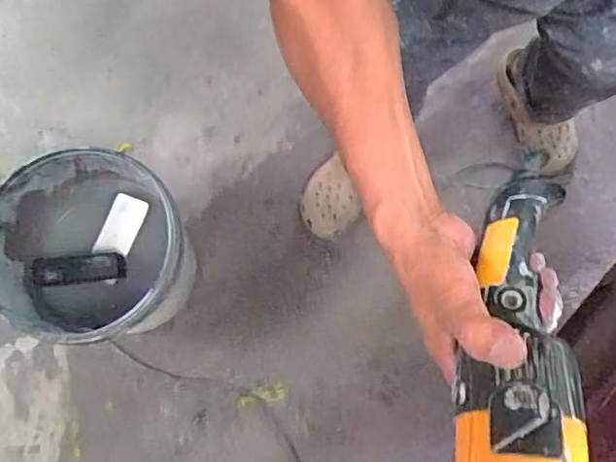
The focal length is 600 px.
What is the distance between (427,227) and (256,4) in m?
1.099

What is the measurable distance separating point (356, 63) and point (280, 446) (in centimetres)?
87.9

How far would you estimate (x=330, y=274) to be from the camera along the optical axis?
120.2cm

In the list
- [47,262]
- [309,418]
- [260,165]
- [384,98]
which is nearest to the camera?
[384,98]

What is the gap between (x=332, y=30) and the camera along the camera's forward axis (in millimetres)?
420

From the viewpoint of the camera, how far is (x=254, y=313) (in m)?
1.188

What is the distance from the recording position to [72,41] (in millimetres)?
1426

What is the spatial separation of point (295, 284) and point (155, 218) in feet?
0.999

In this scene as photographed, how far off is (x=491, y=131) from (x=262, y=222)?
0.532 m

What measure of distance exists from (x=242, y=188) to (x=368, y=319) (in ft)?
1.248

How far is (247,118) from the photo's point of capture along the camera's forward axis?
131.7 centimetres

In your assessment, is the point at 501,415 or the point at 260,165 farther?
the point at 260,165

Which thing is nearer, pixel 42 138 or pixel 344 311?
pixel 344 311

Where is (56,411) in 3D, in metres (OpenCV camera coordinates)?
(-0.482, 0.346, 1.142)

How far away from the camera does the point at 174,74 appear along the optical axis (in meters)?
1.363

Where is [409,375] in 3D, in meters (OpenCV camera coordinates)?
(0.194, 0.276, 1.139)

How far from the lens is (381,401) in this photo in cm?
112.1

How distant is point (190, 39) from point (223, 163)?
0.320 metres

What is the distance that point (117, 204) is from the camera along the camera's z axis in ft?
3.723

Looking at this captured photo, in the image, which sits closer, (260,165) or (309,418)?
(309,418)

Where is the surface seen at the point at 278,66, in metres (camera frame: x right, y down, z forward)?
(-0.067, -0.372, 1.346)

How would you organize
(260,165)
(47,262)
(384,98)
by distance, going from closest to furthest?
(384,98) < (47,262) < (260,165)

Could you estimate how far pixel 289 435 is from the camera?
44.30 inches
